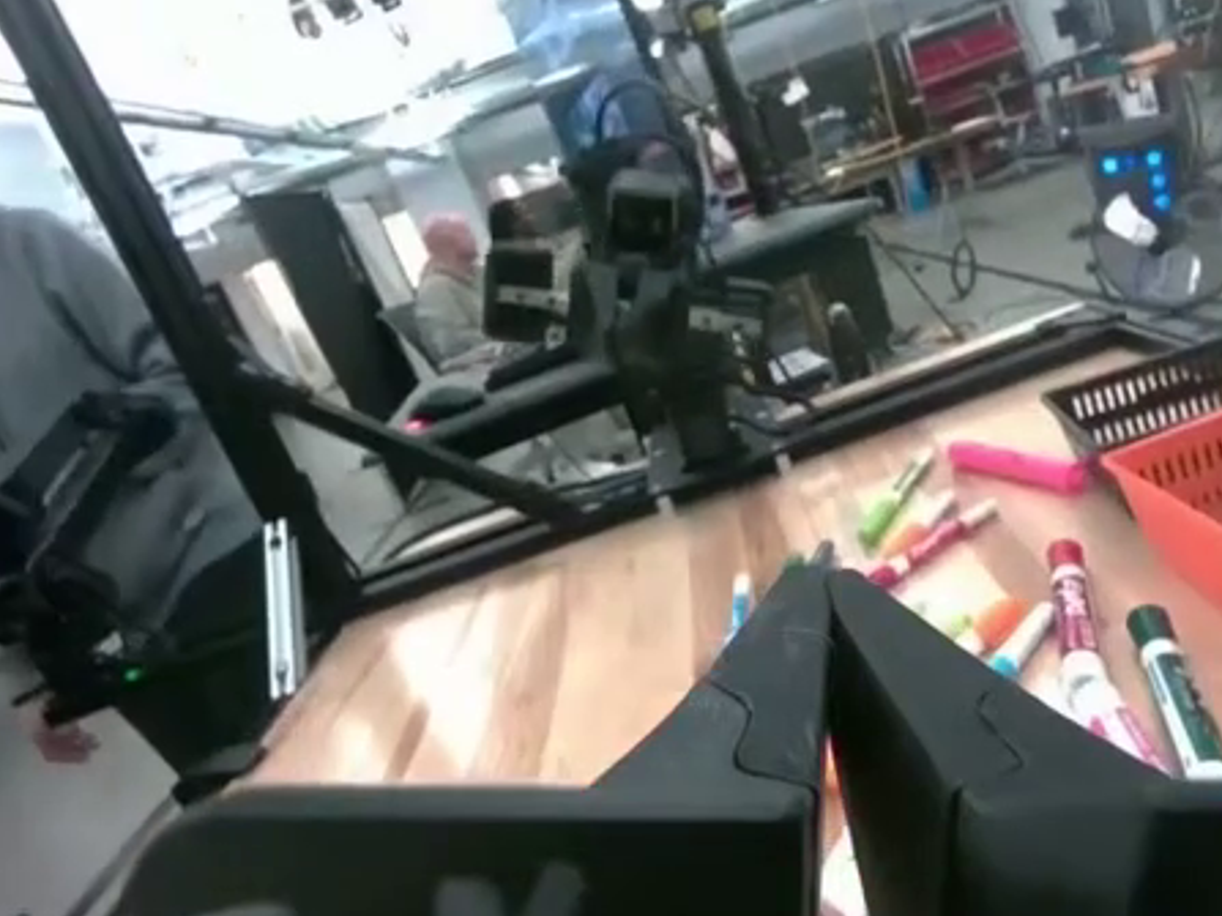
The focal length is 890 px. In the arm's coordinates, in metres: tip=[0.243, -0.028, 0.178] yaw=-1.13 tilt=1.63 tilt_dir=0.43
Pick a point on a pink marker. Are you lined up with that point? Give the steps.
Pink marker: at (947, 534)
Where the gripper would land if it went straight down: below the image
Offset right in the image ≈ 0.066 m
Offset up in the image ≈ 0.400 m
Image right, in the arm's axes = (cos(yaw), sin(yaw)) = (cos(-1.13), sin(-1.13)) = (0.427, -0.904)
Image up, in the arm's axes = (-sin(yaw), cos(yaw)) = (0.904, 0.427)
Move = offset right × image right + offset up × image up = 0.066 × (0.427, -0.904) + 0.400 × (0.904, 0.427) = (0.390, 0.111) m
Target = tip + move = (0.243, -0.028) + (0.390, 0.111) = (0.633, 0.083) m
Distance to move = √(0.390² + 0.111²) = 0.405 m
Lined up (within 0.02 m)? 0.405 ≥ 0.02, so no
